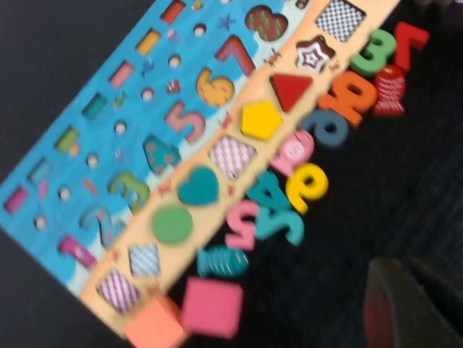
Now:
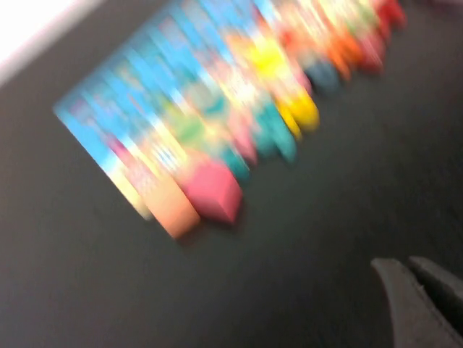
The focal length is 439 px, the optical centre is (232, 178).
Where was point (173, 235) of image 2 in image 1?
out of view
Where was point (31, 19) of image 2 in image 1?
out of view
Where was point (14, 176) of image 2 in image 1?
out of view
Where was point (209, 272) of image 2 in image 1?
out of view
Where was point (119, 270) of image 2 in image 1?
out of view
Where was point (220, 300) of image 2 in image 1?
out of view
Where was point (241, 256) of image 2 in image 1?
out of view
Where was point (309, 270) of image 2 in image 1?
out of view
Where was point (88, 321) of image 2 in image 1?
out of view
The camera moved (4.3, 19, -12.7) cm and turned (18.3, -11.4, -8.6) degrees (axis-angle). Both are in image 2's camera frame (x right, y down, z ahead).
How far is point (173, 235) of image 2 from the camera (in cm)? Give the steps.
Match in image 1: out of view, so can't triangulate
Estimated depth ≈ 38.9 cm
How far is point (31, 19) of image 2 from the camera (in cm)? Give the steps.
Match in image 1: out of view, so can't triangulate
Estimated depth ≈ 64.6 cm
